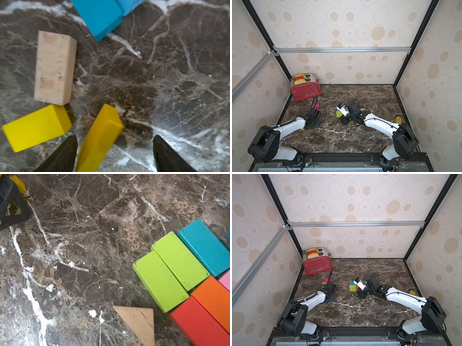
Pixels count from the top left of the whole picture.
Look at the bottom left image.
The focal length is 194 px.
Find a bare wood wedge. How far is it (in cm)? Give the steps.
Location: (139, 326)
Edge pixels: (132, 331), (154, 314)
Apparent size = √((154 − 132)² + (331 − 314)²) = 28 px
True size ≈ 2.6 cm
Depth = focal length × true size / apparent size = 194 × 2.6 / 28 = 18.0 cm
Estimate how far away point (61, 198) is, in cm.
29.0
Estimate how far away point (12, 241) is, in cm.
28.2
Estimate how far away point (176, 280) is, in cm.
21.0
